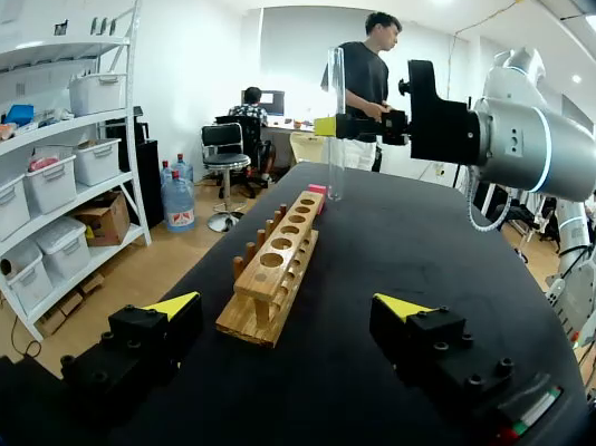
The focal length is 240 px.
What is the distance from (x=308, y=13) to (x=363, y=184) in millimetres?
3002

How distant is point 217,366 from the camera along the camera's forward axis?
0.629ft

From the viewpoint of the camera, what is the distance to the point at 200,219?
1954mm

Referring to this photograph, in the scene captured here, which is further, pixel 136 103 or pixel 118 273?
pixel 136 103

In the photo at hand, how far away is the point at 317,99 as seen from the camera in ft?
8.91

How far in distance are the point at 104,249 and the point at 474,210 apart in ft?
6.29

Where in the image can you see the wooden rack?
[275, 262]

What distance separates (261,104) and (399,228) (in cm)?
273.0

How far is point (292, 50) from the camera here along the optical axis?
2.49 m

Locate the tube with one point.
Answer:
(336, 85)

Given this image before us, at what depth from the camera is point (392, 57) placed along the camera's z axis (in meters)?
2.17

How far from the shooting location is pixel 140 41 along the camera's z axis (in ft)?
3.88

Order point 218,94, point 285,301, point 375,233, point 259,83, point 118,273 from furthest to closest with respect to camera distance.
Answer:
point 259,83 → point 218,94 → point 118,273 → point 375,233 → point 285,301

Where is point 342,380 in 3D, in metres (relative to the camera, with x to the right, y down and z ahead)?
(0.045, 0.156, 0.191)

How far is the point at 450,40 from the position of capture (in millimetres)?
1803

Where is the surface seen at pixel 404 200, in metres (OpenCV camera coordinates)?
(0.323, -0.066, 0.658)

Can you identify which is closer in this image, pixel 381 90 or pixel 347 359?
pixel 347 359

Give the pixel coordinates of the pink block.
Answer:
(316, 190)

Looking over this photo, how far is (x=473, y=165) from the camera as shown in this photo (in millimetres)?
196

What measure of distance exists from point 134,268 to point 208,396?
1.51 meters
